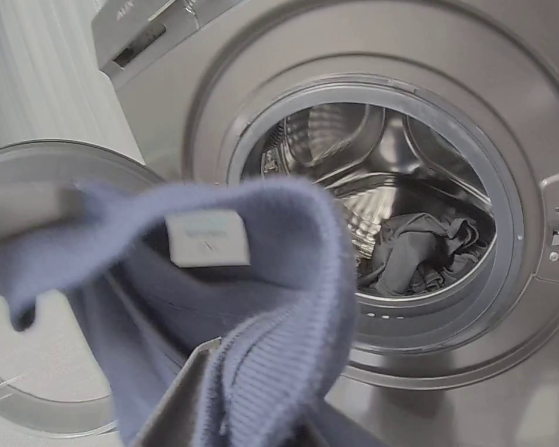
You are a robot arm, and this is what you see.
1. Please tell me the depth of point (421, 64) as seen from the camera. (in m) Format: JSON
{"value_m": 0.205}
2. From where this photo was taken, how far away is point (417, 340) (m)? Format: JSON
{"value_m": 0.336}
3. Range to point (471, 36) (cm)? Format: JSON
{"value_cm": 17.3}
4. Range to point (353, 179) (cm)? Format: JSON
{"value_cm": 60.9}
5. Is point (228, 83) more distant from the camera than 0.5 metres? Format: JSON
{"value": false}
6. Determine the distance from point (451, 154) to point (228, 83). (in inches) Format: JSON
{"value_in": 15.3}
